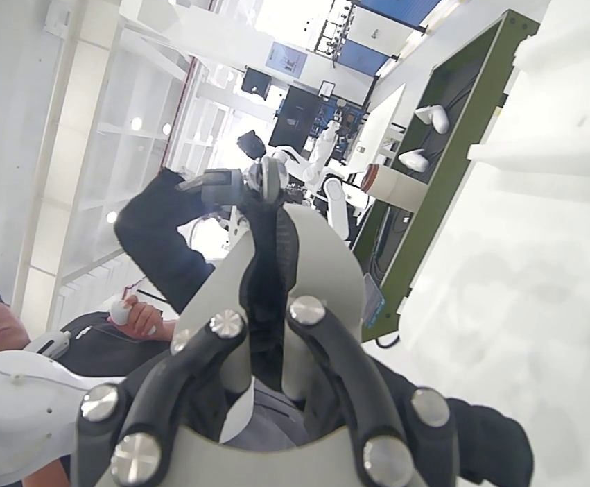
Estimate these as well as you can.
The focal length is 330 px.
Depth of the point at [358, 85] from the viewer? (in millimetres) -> The depth is 5464 mm.
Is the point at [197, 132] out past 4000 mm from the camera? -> yes
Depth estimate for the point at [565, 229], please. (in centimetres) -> Approximately 33.3 cm.
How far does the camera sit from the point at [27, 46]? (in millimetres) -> Roughly 3418 mm from the viewpoint.
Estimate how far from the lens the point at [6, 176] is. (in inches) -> 147.9 in from the camera.
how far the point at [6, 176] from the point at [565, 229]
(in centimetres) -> roughly 524.5 cm
